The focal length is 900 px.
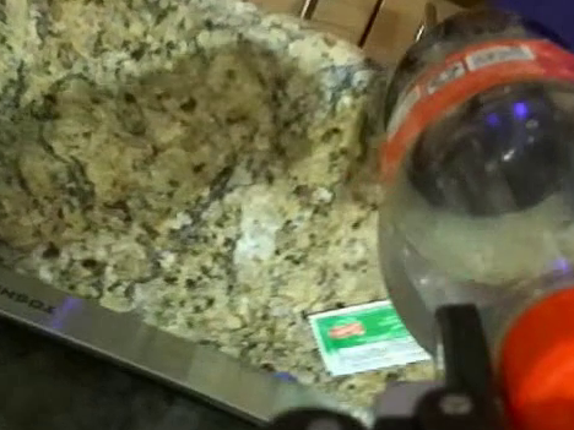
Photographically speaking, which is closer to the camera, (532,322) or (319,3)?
(532,322)

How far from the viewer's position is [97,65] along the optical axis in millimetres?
510

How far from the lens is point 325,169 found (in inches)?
20.12

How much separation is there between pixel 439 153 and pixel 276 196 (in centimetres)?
32.6

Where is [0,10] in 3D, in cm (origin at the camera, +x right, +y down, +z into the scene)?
(-14.8, -10.6, 50.8)

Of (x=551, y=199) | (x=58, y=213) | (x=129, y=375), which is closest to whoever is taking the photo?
(x=551, y=199)

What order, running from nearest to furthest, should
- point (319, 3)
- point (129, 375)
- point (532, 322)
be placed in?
1. point (532, 322)
2. point (129, 375)
3. point (319, 3)

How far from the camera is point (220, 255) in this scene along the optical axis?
1.767 ft

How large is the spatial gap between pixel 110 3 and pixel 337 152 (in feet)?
0.462

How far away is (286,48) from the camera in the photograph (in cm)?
49.2

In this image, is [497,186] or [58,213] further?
[58,213]

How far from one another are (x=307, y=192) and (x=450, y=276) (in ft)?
1.086

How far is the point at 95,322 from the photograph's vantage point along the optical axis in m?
0.515

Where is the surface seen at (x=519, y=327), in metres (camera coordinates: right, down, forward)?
(0.037, 0.018, 0.141)

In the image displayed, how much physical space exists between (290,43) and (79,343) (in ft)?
0.637

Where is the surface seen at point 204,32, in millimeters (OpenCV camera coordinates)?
(-42, -96, 496)

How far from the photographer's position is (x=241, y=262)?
53.9cm

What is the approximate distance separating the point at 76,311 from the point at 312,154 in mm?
157

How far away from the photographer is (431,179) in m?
0.197

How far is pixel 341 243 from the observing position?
525mm

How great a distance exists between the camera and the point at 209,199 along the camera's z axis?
0.528 meters
